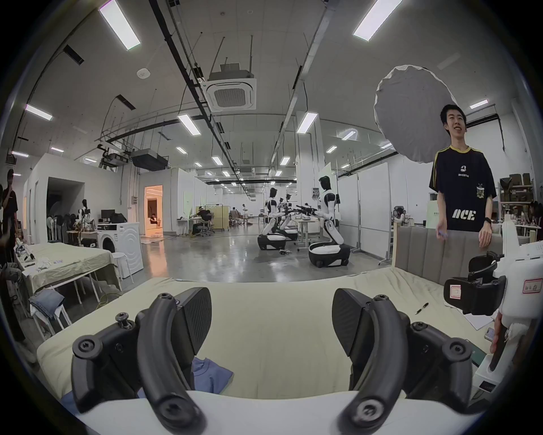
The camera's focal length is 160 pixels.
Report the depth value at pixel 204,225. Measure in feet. 21.8 feet
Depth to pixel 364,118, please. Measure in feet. 17.7 feet
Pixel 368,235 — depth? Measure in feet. 9.8 feet
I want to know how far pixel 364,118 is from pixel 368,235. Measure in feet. 18.6 feet
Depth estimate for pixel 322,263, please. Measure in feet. 8.3 feet
